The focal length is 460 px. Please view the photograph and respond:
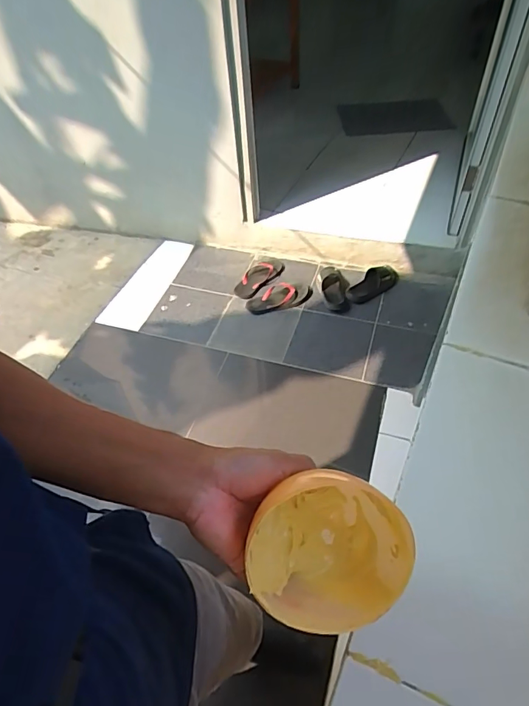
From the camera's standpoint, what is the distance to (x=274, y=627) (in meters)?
1.106

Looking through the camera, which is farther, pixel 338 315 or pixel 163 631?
pixel 338 315

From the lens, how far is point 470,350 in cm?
62.8

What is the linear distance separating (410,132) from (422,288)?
1031 mm

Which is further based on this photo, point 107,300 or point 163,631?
point 107,300

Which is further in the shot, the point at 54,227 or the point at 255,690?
the point at 54,227

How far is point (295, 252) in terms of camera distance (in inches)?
82.08

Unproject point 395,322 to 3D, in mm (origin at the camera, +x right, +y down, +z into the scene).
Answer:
(507, -116, 1796)

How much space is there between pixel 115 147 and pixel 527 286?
191.8 cm

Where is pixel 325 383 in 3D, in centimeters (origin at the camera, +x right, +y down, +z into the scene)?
(21.8, 10.7, 165.6)

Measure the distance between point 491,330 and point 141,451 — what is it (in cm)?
53.8

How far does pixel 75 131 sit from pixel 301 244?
1.118 metres

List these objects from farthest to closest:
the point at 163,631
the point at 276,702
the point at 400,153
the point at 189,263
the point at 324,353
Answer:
the point at 400,153, the point at 189,263, the point at 324,353, the point at 276,702, the point at 163,631

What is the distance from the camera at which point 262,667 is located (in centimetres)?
108.6

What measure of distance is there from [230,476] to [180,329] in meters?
1.555

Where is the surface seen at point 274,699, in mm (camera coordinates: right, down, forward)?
(23, 783, 1050)

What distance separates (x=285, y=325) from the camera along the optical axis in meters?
1.806

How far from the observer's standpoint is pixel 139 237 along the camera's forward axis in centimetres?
229.2

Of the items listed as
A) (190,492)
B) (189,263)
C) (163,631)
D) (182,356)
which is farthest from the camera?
(189,263)

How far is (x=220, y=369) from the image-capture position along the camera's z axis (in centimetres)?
182.0

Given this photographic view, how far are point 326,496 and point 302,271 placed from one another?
1.681m

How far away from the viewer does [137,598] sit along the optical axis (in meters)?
0.396

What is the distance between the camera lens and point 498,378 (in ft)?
2.006
